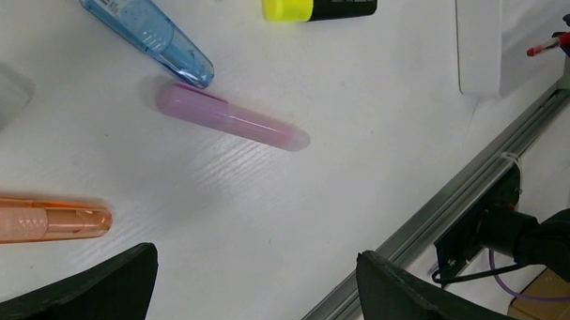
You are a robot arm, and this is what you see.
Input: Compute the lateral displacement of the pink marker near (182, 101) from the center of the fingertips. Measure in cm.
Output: 4.8 centimetres left
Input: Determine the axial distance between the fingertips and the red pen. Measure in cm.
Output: 31.7 centimetres
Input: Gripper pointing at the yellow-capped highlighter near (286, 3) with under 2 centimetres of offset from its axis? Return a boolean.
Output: false
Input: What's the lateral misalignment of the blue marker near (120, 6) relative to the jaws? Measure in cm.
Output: 7.5 centimetres left
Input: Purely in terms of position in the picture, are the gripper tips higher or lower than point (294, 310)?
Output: higher
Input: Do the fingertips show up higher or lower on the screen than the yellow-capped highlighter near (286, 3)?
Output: lower
